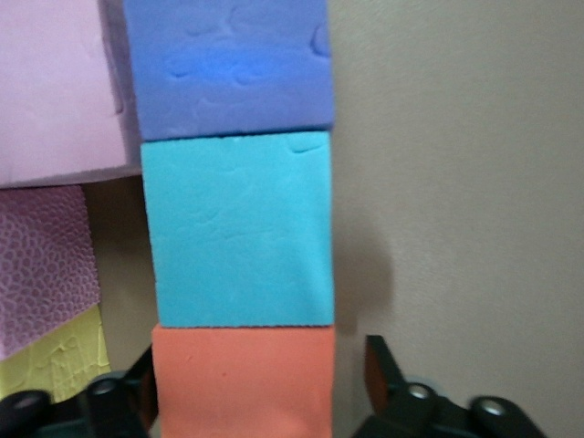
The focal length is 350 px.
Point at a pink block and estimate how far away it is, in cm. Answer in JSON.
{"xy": [49, 285], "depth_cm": 14.4}
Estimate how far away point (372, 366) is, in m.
0.135
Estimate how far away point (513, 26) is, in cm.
14.9
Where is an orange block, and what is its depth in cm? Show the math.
Location: (230, 382)
Edge pixels: (157, 381), (332, 381)
Span in the image = 332 - 157 = 175 px
Actual span ≈ 5.9 cm
Distance = focal length · actual span / span in the image = 350 · 5.9 / 175 = 11.8 cm
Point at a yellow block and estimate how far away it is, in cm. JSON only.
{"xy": [61, 362], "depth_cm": 15.1}
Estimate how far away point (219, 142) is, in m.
0.107
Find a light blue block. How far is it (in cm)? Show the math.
Location: (238, 205)
Edge pixels: (235, 137), (241, 326)
Span in the image = √((241 - 235)² + (326 - 137)²) = 189 px
Actual span ≈ 6.0 cm
Distance = focal length · actual span / span in the image = 350 · 6.0 / 189 = 11.1 cm
